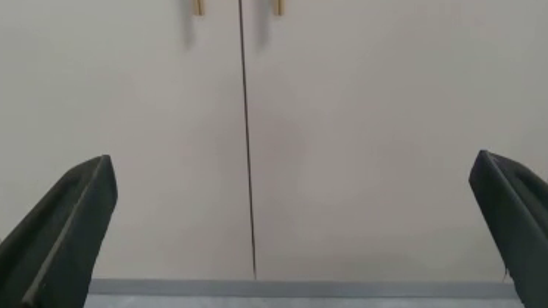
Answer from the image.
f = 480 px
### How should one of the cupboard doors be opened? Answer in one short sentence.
Grip its gold-coloured handle and pull gently.

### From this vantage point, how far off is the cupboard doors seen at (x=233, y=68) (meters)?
Approx. 0.568 m

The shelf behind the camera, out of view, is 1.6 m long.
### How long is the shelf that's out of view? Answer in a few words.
1.6 m long

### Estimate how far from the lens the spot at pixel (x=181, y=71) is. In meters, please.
Approx. 0.571 m

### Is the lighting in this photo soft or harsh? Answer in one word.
Soft

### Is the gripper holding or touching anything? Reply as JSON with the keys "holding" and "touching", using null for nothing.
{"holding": null, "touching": null}

